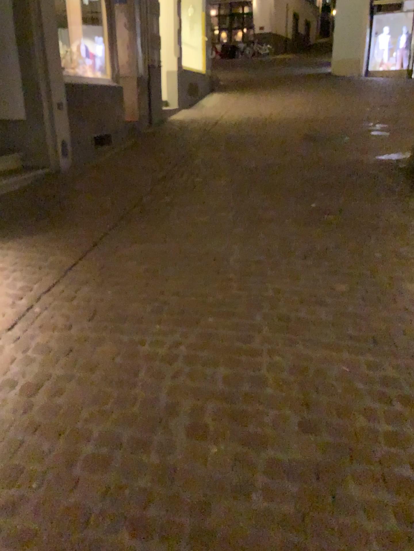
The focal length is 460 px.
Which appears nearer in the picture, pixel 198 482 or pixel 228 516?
pixel 228 516

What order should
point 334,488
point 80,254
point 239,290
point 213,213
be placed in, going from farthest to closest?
1. point 213,213
2. point 80,254
3. point 239,290
4. point 334,488

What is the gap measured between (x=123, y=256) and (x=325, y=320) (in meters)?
1.52

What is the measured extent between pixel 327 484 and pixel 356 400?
1.50 feet

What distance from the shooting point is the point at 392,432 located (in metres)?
1.77

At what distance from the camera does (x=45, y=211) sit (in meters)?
4.18

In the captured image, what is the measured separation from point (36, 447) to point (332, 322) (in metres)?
1.54

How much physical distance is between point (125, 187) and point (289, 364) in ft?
10.7

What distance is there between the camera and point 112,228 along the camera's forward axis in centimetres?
380

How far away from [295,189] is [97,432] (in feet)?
11.2

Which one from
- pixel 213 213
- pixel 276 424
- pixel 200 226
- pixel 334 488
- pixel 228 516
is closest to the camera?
pixel 228 516

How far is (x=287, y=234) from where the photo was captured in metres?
3.56

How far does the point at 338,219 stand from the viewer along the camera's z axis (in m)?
3.87

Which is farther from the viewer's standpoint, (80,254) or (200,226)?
(200,226)

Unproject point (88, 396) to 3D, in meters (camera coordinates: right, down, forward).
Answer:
(-0.50, 0.54, 1.95)

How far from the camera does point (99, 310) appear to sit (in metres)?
2.62

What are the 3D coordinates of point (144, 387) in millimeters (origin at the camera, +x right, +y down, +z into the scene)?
(-266, 510, 1994)

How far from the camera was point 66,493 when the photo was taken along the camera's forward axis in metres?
1.52

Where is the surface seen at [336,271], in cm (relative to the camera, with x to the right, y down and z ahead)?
(85, 1, 300)

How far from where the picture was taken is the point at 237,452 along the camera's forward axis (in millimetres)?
1671

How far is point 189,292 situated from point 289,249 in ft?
3.03

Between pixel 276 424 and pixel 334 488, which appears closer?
pixel 334 488

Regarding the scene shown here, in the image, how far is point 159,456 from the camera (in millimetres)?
1655
